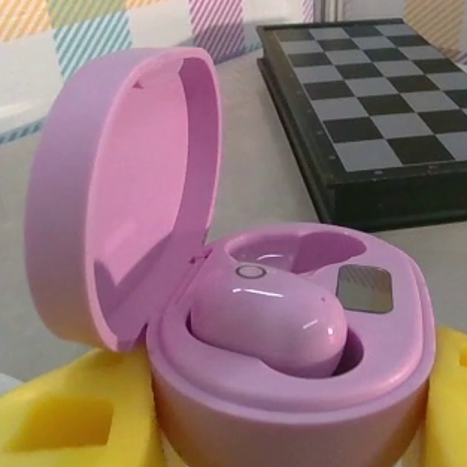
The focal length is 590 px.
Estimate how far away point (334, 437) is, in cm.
6.4
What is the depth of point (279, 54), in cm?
61.3
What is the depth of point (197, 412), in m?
0.07
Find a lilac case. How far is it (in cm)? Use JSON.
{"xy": [294, 431], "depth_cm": 6.2}
